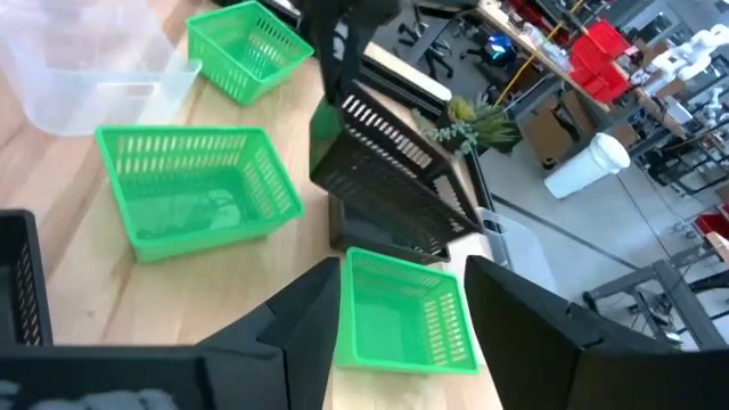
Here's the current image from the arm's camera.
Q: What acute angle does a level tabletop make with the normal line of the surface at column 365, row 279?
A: approx. 11°
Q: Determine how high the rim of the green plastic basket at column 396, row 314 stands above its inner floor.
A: approx. 0.05 m
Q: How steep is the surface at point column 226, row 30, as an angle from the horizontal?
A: approx. 78°
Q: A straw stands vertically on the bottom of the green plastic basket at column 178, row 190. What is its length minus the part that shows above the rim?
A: approx. 0.06 m
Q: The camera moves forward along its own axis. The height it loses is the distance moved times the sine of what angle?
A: approx. 39°
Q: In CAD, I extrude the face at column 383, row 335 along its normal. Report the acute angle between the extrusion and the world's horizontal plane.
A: approx. 89°
